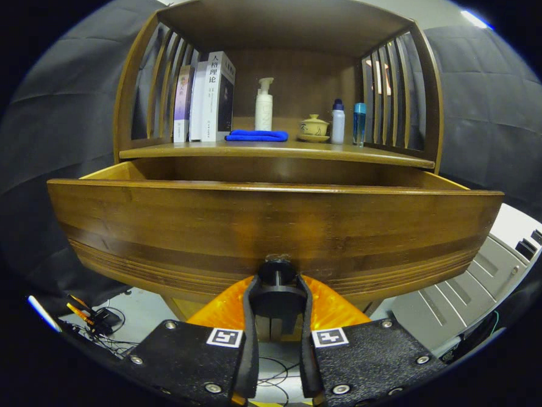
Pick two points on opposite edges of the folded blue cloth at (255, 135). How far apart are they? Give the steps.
True size ≈ 13.8 cm
Edges: (228, 135), (288, 136)
Size in pixels = √((288 − 228)² + (136 − 135)²) = 60 px
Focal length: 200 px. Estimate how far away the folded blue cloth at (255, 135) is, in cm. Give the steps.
Distance = focal length × true size / size in pixels = 200 × 13.8 / 60 = 46.0 cm
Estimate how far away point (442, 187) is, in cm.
21.5
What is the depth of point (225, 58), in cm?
36.9
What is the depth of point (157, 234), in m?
0.133
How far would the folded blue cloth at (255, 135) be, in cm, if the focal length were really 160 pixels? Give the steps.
Distance = focal length × true size / size in pixels = 160 × 13.8 / 60 = 36.8 cm
